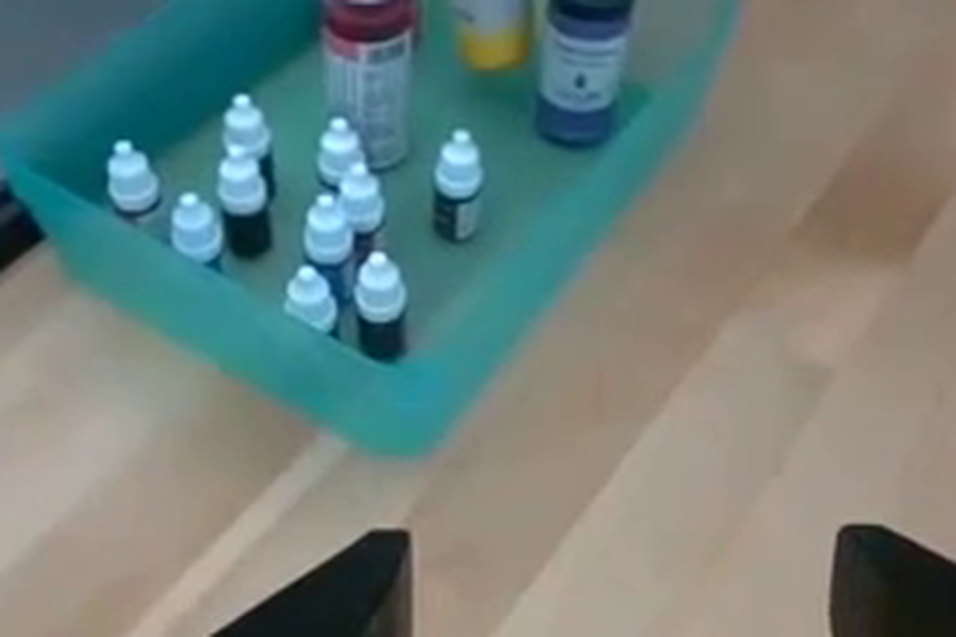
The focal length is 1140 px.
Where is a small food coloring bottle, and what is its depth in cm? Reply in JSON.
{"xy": [456, 180], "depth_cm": 44.4}
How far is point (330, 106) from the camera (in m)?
0.467
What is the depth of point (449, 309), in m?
0.448
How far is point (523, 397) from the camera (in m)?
0.425
